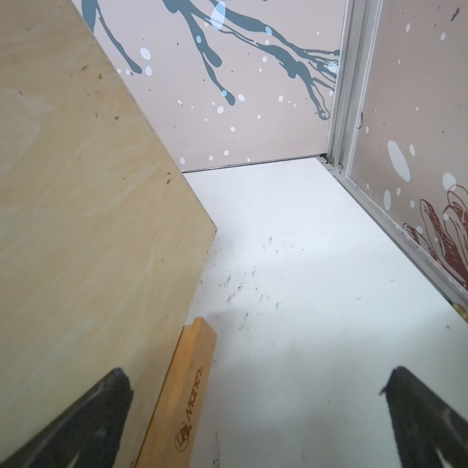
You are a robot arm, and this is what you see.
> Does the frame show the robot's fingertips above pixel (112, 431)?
Yes.
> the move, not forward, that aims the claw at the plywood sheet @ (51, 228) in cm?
Left 8.7cm, up 4.0cm.
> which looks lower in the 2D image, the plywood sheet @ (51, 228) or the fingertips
The fingertips.
